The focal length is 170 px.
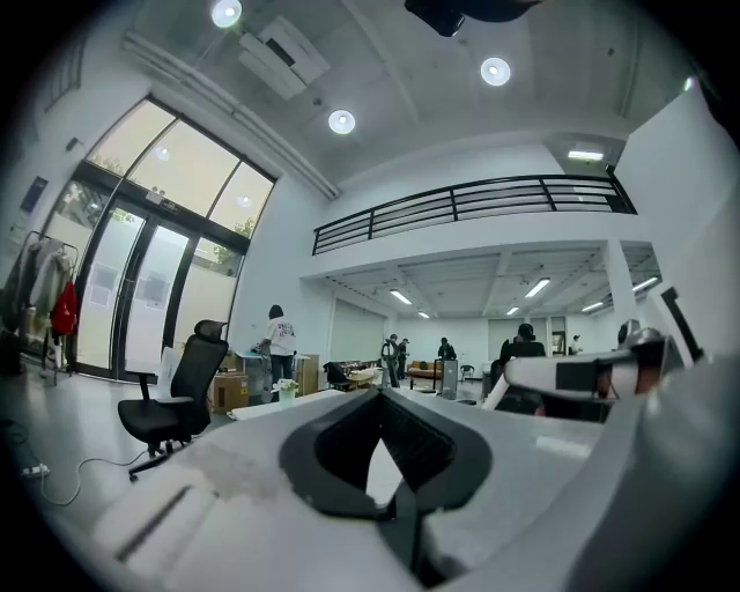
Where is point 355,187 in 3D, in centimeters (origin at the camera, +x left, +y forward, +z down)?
(44.7, 388.8, -279.7)

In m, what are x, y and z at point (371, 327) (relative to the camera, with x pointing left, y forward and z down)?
(0.062, 5.963, 0.955)

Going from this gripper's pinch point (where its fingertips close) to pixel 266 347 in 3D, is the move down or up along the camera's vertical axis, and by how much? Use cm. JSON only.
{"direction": "down", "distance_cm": 65.4}

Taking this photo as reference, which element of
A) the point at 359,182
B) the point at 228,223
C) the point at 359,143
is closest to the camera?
the point at 228,223

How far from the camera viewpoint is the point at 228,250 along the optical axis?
256.0cm

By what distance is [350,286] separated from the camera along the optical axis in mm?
4720

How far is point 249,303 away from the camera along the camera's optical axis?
2732mm

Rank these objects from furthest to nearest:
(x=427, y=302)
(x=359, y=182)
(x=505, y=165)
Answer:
(x=427, y=302), (x=359, y=182), (x=505, y=165)

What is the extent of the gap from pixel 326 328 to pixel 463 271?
333.1 cm

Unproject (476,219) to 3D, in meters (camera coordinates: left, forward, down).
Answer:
(-1.407, 2.053, -1.108)

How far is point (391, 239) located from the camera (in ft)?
8.707

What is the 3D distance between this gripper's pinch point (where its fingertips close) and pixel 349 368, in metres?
4.953

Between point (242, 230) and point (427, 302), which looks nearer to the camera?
point (242, 230)

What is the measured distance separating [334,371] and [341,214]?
3645 mm

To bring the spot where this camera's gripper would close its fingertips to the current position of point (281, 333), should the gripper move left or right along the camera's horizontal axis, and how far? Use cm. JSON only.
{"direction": "left", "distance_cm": 136.2}

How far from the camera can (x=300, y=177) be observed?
3497 millimetres

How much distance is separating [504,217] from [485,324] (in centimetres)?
448.4

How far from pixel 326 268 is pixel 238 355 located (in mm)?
2087

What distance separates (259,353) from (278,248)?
82.62 inches

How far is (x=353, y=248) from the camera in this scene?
3010 mm

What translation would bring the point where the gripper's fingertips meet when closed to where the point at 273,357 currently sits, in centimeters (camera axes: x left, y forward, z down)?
(147.4, 218.0, 79.3)

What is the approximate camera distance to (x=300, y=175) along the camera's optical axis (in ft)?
11.292

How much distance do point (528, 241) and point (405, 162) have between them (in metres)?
3.018

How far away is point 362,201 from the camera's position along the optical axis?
11.832ft

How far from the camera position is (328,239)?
3720 millimetres

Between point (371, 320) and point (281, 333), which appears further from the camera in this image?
point (371, 320)

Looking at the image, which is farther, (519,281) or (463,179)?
(519,281)
